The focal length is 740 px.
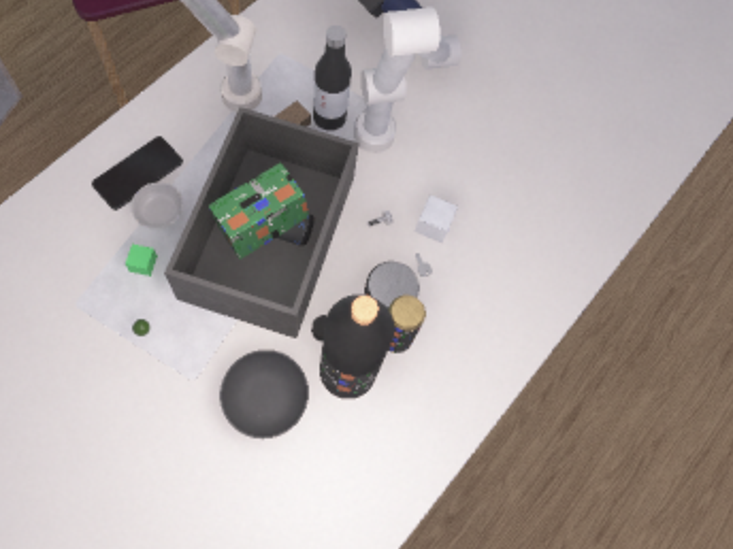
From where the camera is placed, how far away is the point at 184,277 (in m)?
1.049

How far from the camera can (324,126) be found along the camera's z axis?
4.206 feet

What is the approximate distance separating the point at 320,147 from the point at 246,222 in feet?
0.635

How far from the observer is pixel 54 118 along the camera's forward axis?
221.1 centimetres

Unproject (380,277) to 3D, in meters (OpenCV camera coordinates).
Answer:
(0.021, 0.004, 1.168)

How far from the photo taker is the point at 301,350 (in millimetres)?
1152

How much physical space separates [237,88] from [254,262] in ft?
1.010

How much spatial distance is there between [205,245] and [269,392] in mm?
263

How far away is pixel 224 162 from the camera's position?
1.144 metres

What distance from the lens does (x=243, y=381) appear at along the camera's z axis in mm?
1119

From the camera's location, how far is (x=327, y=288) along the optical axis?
1192mm

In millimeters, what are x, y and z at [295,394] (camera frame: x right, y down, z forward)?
(-107, 179, 1116)

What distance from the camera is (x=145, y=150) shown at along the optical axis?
48.89 inches

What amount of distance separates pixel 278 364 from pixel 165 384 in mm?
172

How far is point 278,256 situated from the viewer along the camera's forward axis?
3.930 ft

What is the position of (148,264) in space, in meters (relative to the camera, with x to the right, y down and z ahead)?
(-0.340, -0.015, 1.140)
